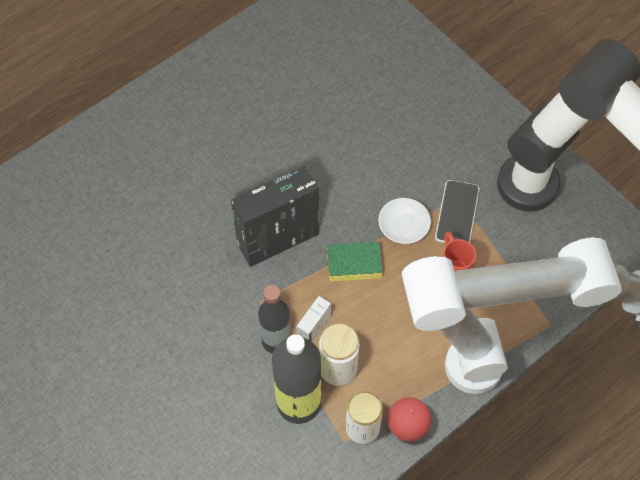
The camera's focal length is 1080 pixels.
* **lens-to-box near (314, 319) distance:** 2.13m
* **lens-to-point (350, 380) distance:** 2.14m
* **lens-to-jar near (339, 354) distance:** 2.02m
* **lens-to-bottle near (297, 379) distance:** 1.90m
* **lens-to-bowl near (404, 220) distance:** 2.32m
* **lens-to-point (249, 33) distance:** 2.55m
